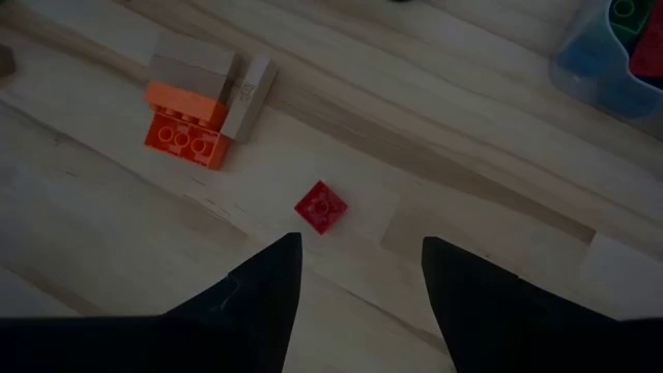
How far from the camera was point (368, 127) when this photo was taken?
11.61 inches

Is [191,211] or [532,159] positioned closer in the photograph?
[532,159]

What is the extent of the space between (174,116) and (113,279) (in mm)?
161

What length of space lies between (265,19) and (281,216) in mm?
183

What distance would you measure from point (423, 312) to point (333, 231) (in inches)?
3.96

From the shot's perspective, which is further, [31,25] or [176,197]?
[31,25]

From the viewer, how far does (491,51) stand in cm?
28.9

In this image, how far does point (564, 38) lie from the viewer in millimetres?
284

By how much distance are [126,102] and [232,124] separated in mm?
123

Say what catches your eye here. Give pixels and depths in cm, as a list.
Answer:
- tiny red brick [320,207]: 27.3 cm
- orange brick [186,123]: 28.5 cm

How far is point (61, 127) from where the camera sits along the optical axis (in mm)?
323

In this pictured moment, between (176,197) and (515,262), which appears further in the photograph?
(176,197)

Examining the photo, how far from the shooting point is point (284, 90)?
0.998 ft

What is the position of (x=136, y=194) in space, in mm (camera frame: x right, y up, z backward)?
(-185, -6, -311)

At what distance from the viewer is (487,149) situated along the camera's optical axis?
0.931 feet

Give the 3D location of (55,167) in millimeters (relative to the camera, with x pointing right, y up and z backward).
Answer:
(-269, 20, -320)

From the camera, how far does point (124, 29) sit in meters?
0.323

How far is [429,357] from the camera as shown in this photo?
0.905 ft
